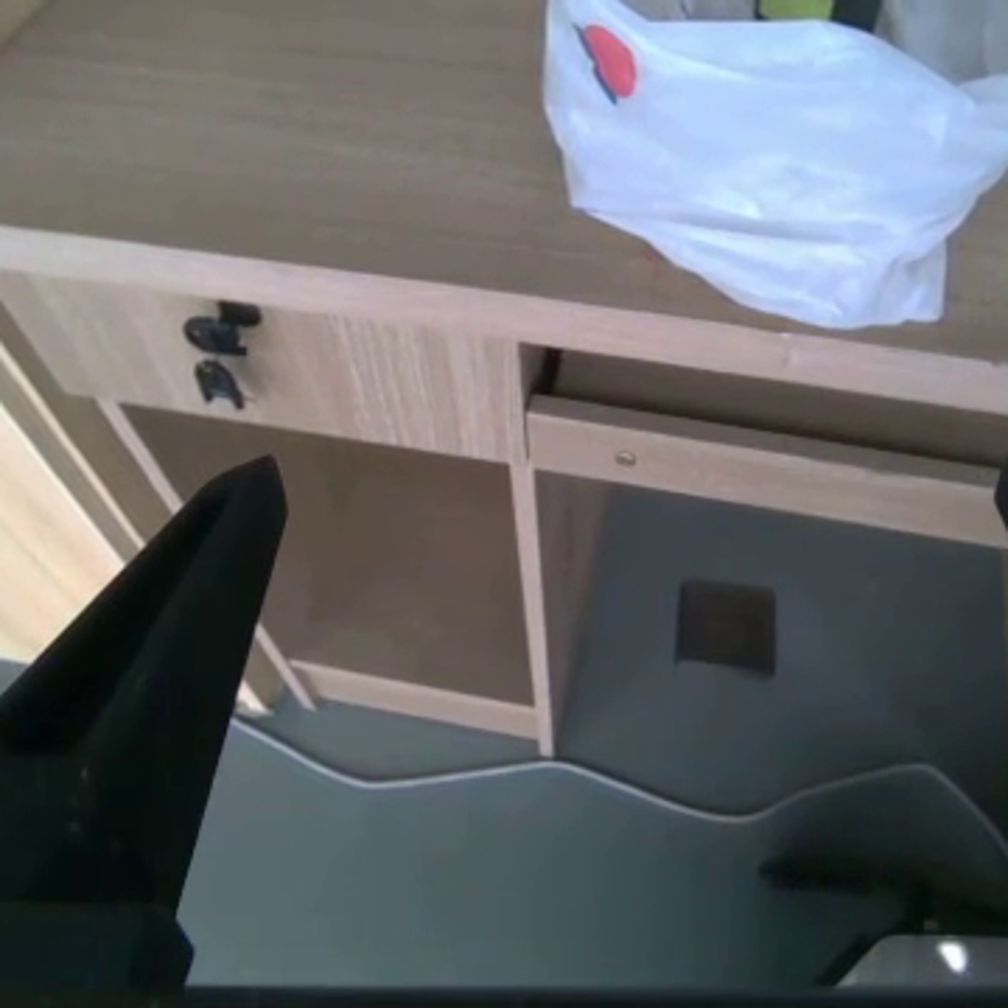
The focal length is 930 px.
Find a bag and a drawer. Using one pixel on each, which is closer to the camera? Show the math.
Bag: at (791, 144), depth ≈ 32.7 cm
Drawer: at (404, 387), depth ≈ 50.1 cm
Depths: 32.7 < 50.1
Closer: bag
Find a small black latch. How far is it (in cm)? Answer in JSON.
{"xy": [211, 334], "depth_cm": 46.4}
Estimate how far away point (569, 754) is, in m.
1.03
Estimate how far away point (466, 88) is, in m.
0.49
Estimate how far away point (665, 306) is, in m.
0.40
